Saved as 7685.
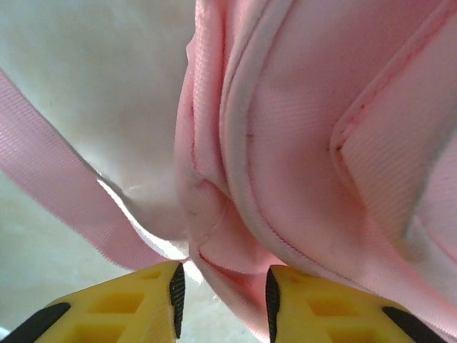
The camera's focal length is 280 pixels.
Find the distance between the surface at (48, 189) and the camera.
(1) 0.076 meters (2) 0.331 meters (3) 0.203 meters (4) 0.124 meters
(4) 0.124 meters

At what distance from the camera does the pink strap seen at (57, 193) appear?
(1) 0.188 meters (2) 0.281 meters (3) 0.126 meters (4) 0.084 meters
(3) 0.126 meters

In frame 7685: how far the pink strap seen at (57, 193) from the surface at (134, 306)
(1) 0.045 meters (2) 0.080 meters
(2) 0.080 meters

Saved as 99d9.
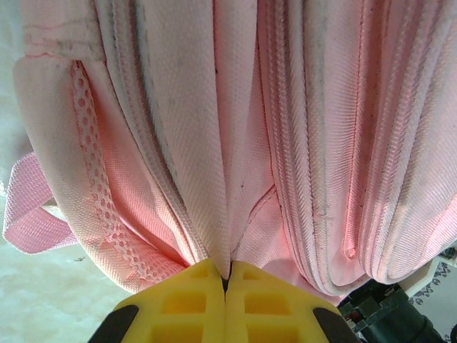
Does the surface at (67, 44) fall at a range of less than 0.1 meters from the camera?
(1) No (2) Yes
(2) Yes

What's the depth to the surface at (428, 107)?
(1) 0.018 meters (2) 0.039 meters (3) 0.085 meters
(3) 0.085 meters

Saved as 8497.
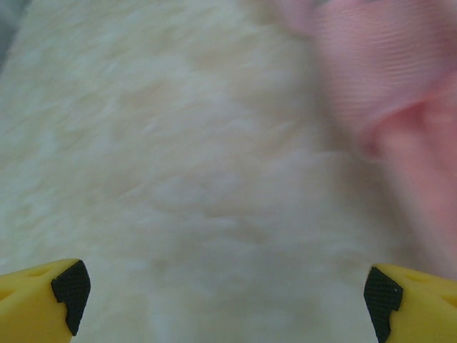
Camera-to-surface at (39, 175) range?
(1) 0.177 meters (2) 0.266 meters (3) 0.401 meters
(2) 0.266 meters

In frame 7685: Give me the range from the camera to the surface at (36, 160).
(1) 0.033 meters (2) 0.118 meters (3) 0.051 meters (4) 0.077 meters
(2) 0.118 meters

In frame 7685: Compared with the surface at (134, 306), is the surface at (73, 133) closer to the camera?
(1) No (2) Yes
(1) No

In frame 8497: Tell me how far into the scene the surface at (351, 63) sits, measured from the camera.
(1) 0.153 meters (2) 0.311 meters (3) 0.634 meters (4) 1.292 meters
(1) 0.153 meters

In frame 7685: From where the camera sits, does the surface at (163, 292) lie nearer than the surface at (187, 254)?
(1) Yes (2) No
(1) Yes

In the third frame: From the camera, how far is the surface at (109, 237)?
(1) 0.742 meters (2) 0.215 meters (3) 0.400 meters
(2) 0.215 meters

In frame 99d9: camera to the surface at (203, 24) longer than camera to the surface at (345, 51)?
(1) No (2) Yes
(1) No

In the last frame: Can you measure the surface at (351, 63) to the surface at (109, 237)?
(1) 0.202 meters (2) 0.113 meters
(1) 0.202 meters

